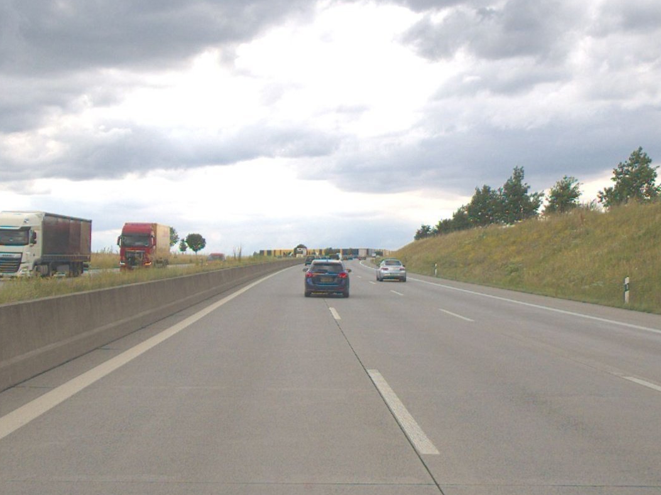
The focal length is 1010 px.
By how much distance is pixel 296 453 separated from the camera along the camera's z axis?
26.2 ft

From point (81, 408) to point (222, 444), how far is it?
244 cm

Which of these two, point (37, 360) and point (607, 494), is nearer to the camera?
point (607, 494)

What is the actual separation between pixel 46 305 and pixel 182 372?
2.13 metres

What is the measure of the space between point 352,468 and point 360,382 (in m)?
5.19

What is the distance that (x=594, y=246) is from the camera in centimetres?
6507

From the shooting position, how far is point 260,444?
8.37 metres

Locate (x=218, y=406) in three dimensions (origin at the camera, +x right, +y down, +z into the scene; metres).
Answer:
(-1.15, 1.57, 10.46)

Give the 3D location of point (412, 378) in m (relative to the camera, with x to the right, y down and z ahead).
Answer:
(1.07, 1.62, 13.17)

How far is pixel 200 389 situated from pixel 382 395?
6.95ft

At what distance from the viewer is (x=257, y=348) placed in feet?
56.6

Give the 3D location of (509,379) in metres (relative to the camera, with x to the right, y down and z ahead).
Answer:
(2.35, 1.64, 13.25)

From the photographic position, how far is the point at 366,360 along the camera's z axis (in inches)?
606

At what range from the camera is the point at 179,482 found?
6956 millimetres

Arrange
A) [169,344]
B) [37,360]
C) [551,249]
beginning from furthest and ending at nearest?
[551,249]
[169,344]
[37,360]

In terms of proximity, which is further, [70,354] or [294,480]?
[70,354]

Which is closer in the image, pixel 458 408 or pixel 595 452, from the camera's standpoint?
pixel 595 452

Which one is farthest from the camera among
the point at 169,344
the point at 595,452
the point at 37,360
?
the point at 169,344

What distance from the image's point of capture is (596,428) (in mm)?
9412

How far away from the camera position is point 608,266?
5435cm

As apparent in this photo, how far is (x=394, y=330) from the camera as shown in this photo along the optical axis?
71.6ft

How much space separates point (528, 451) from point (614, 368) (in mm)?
6923

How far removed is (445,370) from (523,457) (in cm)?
617
